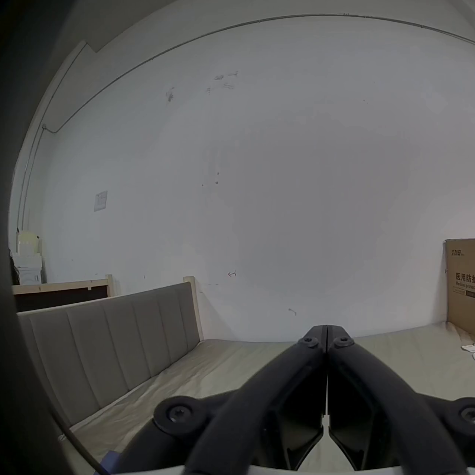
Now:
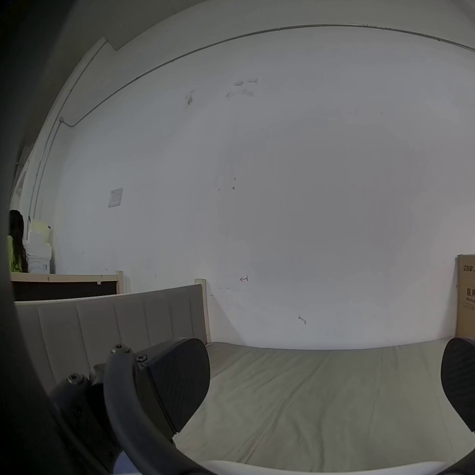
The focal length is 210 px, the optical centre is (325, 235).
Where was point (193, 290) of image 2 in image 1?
[182, 288]
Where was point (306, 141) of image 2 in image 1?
[289, 132]
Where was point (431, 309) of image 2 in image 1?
[421, 295]
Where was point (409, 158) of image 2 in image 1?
[393, 145]
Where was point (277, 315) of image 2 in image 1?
[268, 308]
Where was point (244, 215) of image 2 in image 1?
[228, 209]
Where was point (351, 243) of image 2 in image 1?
[338, 232]
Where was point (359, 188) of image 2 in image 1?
[343, 176]
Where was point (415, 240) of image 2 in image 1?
[401, 227]
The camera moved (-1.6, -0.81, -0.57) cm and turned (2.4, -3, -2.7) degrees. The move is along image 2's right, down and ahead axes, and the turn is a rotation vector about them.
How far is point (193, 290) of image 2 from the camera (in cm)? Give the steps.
Match in image 1: (182, 288)
Lens distortion: too large to triangulate
Depth: about 98.2 cm
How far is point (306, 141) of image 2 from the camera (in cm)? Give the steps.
Match in image 1: (289, 132)
Lens distortion: too large to triangulate
Depth: about 120.2 cm
